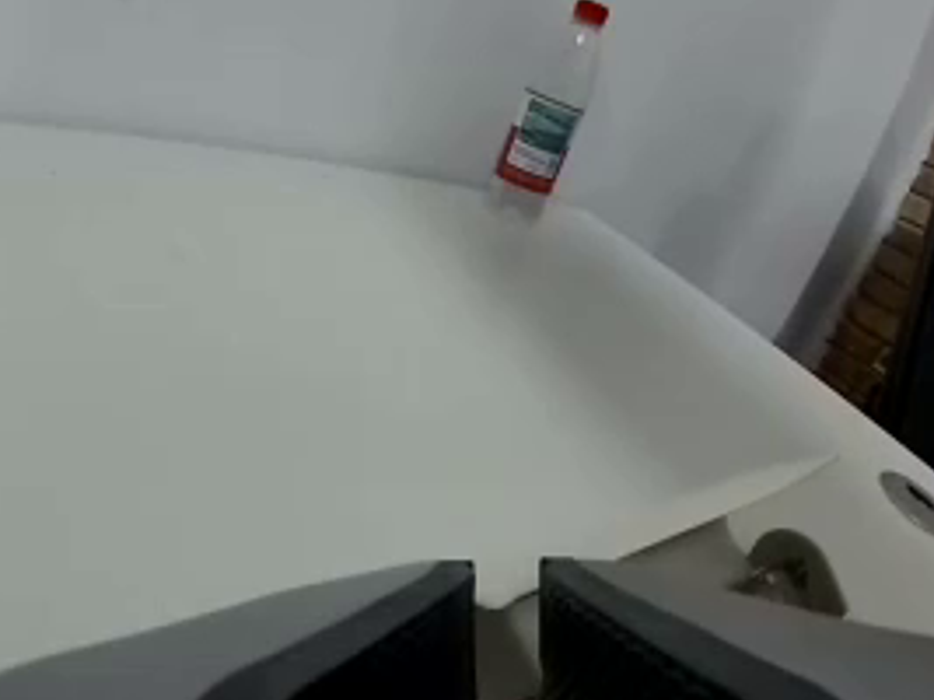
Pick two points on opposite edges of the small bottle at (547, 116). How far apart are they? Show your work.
True size ≈ 22.0 cm
Edge pixels: (513, 204), (594, 2)
Apparent size = √((594 - 513)² + (204 - 2)²) = 218 px
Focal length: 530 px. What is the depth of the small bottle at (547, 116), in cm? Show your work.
Depth = focal length × true size / apparent size = 530 × 22.0 / 218 = 53.5 cm
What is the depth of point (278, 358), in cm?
24.1
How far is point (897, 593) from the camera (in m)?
0.23
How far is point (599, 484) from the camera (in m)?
0.24
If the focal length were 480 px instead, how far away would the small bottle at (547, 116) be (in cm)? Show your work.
Depth = focal length × true size / apparent size = 480 × 22.0 / 218 = 48.4 cm
